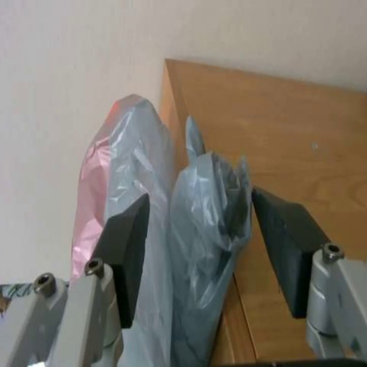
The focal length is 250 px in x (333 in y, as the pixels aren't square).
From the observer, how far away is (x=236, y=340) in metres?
0.135

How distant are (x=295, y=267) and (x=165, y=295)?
0.073 meters

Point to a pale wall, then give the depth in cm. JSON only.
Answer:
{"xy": [40, 102], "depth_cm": 38.7}

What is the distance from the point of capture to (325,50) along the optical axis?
42.9 centimetres

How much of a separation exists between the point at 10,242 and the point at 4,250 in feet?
0.076

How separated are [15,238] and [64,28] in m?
0.341

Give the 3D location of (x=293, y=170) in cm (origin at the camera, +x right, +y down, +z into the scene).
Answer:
(11.0, -0.9, 24.9)

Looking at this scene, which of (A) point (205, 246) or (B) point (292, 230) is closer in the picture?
(B) point (292, 230)

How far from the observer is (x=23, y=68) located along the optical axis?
0.361 metres

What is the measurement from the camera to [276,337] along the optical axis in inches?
5.47

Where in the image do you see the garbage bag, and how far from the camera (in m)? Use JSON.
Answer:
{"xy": [203, 225], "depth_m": 0.118}

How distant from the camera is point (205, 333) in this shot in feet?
0.461

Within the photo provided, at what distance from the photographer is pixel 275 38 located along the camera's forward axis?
405mm

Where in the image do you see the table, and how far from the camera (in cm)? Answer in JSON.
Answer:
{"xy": [326, 147], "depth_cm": 29.4}

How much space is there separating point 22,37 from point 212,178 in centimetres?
35.9

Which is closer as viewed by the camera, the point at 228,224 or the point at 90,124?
the point at 228,224

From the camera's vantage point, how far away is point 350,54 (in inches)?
17.30

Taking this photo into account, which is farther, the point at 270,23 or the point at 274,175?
the point at 270,23

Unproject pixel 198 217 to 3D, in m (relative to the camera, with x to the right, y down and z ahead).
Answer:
(0.007, 0.012, 0.120)

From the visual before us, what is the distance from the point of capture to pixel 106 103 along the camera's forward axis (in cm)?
40.5
